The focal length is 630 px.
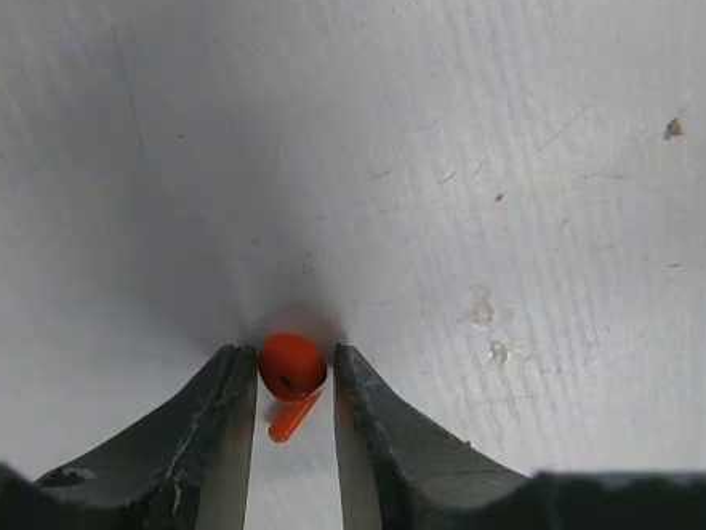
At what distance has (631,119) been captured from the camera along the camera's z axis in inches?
5.09

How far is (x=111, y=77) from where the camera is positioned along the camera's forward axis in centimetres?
11.7

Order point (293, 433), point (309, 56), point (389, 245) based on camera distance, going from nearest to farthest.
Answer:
point (309, 56) → point (389, 245) → point (293, 433)

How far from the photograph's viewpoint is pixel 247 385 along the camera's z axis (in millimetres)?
126

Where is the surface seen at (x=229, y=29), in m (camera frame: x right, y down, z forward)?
(-0.023, -0.043, 0.115)

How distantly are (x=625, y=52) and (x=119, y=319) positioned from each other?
0.119m

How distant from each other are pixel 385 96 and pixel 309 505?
0.378 ft

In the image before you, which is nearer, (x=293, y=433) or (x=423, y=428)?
(x=423, y=428)

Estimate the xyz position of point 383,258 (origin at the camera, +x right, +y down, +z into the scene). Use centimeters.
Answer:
(0.6, -0.1, 14.0)

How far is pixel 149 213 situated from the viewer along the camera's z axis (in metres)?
0.130

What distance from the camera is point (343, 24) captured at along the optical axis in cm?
11.6

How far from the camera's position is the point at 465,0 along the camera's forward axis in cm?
11.6

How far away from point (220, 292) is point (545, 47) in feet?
0.272

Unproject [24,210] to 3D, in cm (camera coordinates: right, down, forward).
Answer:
(-7.0, -1.2, 12.8)

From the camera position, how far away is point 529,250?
142 mm

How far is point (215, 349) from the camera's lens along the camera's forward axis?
0.148 meters

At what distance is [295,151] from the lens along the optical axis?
127 millimetres

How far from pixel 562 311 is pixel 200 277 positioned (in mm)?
83

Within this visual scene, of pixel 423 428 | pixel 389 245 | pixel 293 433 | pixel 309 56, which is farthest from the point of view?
pixel 293 433

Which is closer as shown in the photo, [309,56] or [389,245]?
[309,56]

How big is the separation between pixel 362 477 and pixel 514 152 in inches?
3.15

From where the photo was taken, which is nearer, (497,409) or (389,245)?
(389,245)

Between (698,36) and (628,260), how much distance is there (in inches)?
1.84
